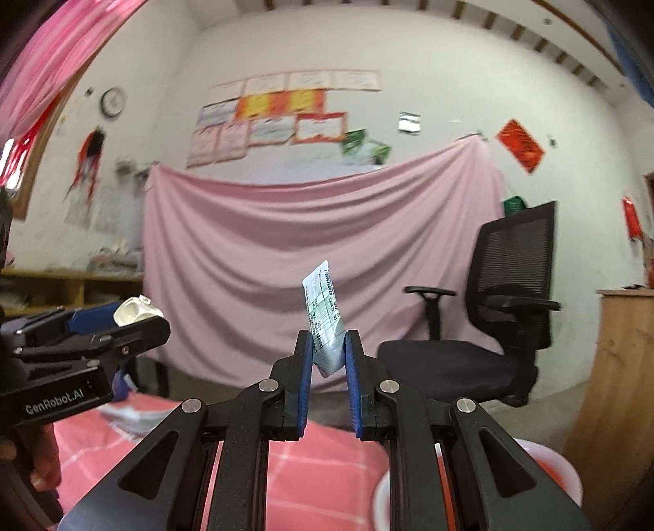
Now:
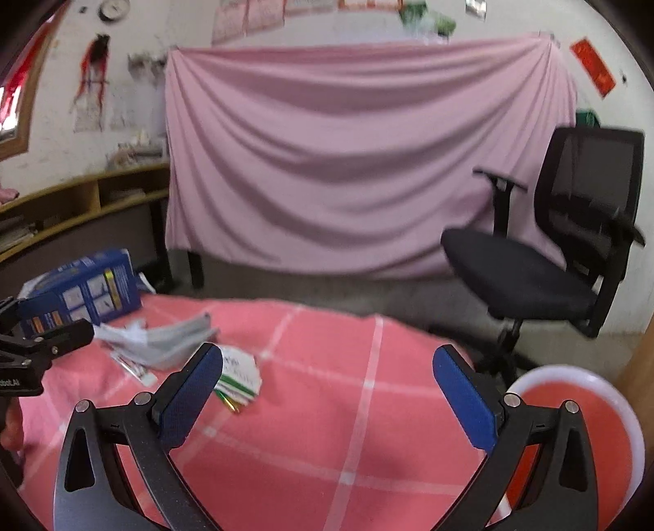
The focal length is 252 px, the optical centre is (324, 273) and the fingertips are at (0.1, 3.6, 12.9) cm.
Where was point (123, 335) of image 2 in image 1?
[119, 412]
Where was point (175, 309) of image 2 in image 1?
[154, 404]
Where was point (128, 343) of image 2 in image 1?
[124, 417]
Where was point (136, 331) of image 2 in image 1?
[129, 411]
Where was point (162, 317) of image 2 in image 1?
[147, 407]
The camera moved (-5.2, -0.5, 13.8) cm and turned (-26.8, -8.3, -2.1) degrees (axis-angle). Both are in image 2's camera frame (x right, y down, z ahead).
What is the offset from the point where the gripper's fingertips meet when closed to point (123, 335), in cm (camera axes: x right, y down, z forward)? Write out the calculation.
Same point in image 1: (119, 412)
Lens distortion: too large to triangulate
Estimated depth ≈ 18.0 cm
Right of the camera ≈ -19.5 cm
Down from the camera ≈ 6.0 cm
Offset = (right, down, depth) - fingertips = (-19.5, 6.0, 18.0) - (0.1, 3.6, 12.9) = (-19.6, 2.4, 5.1) cm
Between the fingers? no
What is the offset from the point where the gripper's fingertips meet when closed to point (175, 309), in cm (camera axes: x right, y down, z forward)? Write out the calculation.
Same point in image 1: (154, 404)
Lens distortion: too large to triangulate
Estimated depth ≈ 28.8 cm
Right of the camera ≈ -19.6 cm
Down from the camera ≈ 4.7 cm
Offset = (right, down, depth) - fingertips = (-19.6, 4.7, 28.8) - (0.1, 3.6, 12.9) = (-19.7, 1.1, 15.9) cm
Between the fingers? no
